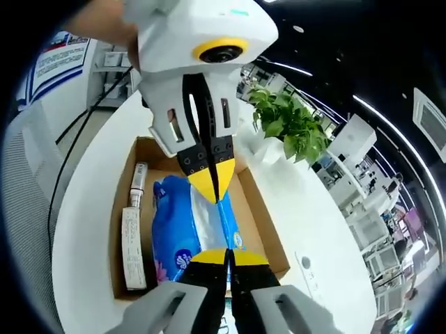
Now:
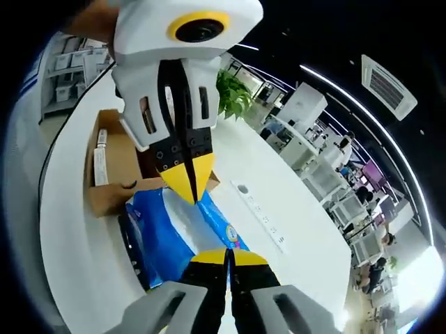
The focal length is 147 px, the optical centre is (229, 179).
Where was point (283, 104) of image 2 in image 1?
[335, 135]
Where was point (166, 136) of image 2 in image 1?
moved
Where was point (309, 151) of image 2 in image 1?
[357, 192]
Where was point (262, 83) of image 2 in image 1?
[313, 110]
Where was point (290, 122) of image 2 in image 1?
[340, 156]
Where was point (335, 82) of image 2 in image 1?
[386, 116]
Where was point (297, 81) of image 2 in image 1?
[349, 113]
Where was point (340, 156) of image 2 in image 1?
[386, 201]
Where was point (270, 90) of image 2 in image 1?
[321, 118]
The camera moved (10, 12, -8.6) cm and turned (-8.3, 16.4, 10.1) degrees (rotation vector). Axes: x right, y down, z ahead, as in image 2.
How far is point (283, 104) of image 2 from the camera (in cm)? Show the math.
In image 1: (335, 135)
Lens distortion: too large to triangulate
Estimated depth ≈ 512.0 cm
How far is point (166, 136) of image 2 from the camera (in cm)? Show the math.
In image 1: it moved, so can't triangulate
Estimated depth ≈ 9.3 cm
